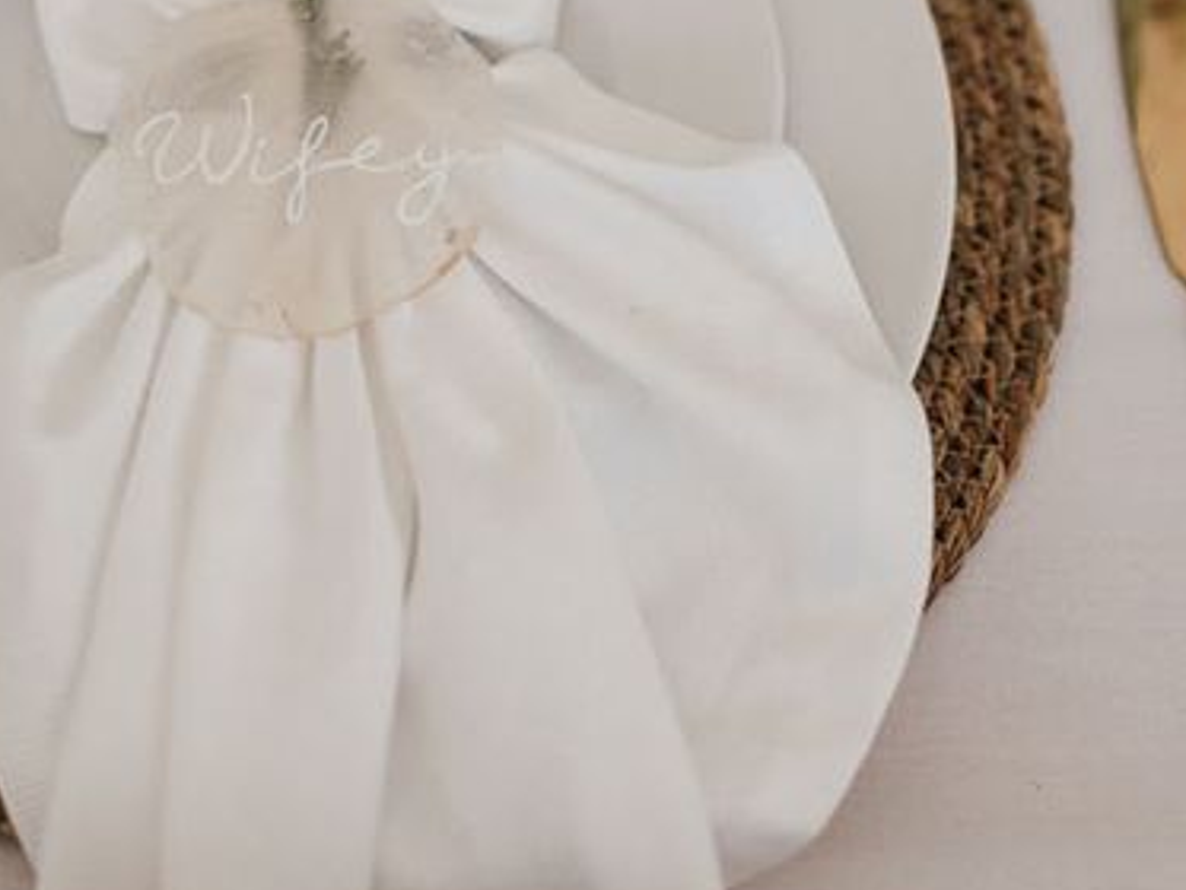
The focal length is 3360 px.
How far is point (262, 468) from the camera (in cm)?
61.6
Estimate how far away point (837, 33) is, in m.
0.695
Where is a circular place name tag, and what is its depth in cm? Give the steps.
Location: (310, 157)
Edges: (138, 227), (491, 81)
Span in the image = √((491 − 138)² + (227 − 81)²) = 382 px
True span ≈ 7.3 cm
Distance from the camera = focal length × true span / span in the image = 3360 × 7.3 / 382 = 64.2 cm
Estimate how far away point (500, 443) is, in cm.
61.6
